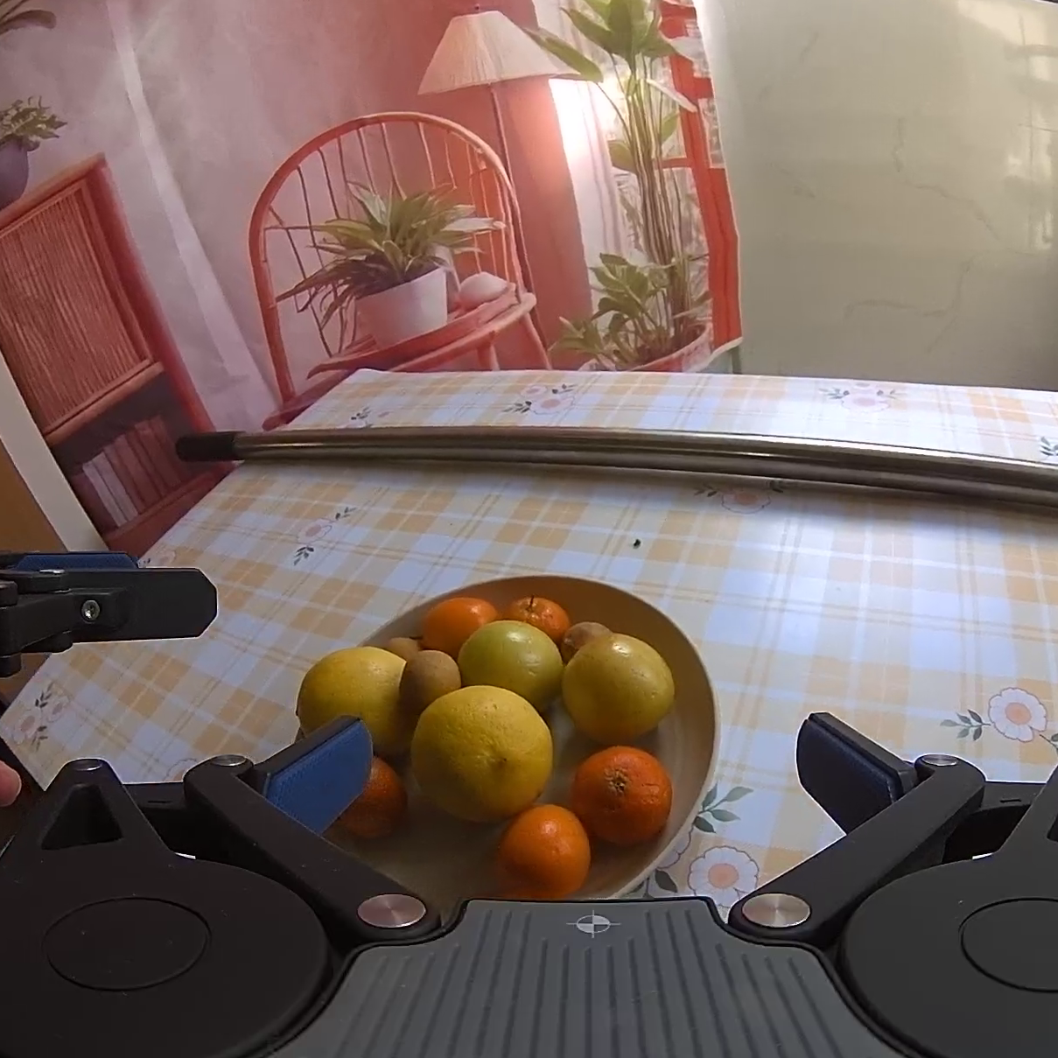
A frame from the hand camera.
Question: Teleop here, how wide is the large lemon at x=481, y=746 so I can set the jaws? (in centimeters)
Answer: That'd be about 5.5 cm.

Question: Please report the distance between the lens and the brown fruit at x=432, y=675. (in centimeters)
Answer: Close to 27.1 cm.

